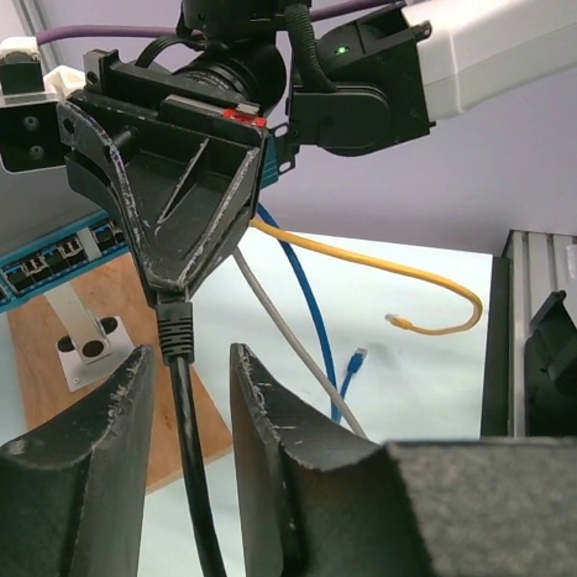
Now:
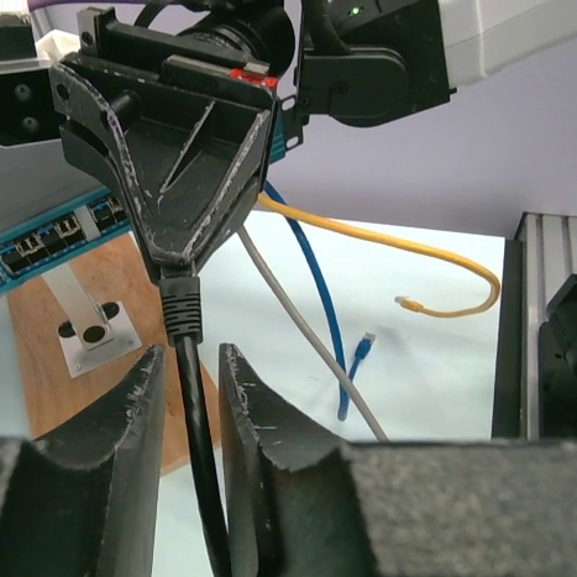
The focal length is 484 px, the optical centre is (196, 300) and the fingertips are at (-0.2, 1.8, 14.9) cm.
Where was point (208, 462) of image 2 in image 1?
[198, 470]
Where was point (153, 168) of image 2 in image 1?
[152, 200]
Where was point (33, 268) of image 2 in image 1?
[37, 287]
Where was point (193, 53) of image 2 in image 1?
[189, 94]
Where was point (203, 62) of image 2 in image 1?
[198, 102]
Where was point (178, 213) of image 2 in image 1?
[174, 242]
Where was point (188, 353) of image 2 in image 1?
[181, 372]
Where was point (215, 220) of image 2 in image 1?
[208, 249]
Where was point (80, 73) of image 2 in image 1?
[86, 110]
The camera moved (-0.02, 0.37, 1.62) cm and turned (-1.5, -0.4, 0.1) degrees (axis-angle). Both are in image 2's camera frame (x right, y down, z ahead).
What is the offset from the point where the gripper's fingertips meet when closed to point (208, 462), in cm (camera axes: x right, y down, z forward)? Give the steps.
Match in image 1: (198, 470)
Lens distortion: small
Corrected for the turn = (198, 470) rotated by (1.5, 0.4, -0.1) degrees = (202, 456)
Shift in x = 202 - 208 = -6 px, too small to triangulate
Depth by eye ≈ 13.5 cm
Right of the camera = (x - centre x) × depth / focal length = (208 - 196) × 13.5 / 484 = 0.3 cm
Down from the camera = (y - centre y) × depth / focal length = (462 - 300) × 13.5 / 484 = 4.5 cm
From the fingertips = (right, down, depth) - fingertips = (0.3, 4.5, 13.5) - (-0.2, 1.8, 14.9) = (0.5, 2.7, -1.4) cm
Between the fingers? maybe
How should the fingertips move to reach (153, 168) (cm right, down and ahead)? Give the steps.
Match in image 1: (152, 200)
Lens distortion: small
Corrected for the turn = (152, 200) rotated by (1.5, 0.4, -0.1) degrees = (155, 187)
Shift in y = 187 - 168 = 19 px
Pixels from centre = 187 - 300 = -113 px
Depth = (focal length × move down - pixels from centre × move ahead) / shift = (484 × 0.37 - (-113) × 1.62) / 19 = (179.08 - (-183.06)) / 19 = 362.14 / 19 = 19.1 cm
Right of the camera = (x - centre x) × depth / focal length = (153 - 196) × 19.1 / 484 = -1.7 cm
Down from the camera = (y - centre y) × depth / focal length = (168 - 300) × 19.1 / 484 = -5.2 cm
From the fingertips = (right, down, depth) - fingertips = (-1.7, -5.2, 19.1) - (-0.2, 1.8, 14.9) = (-1.5, -7.0, 4.2) cm
Between the fingers? no
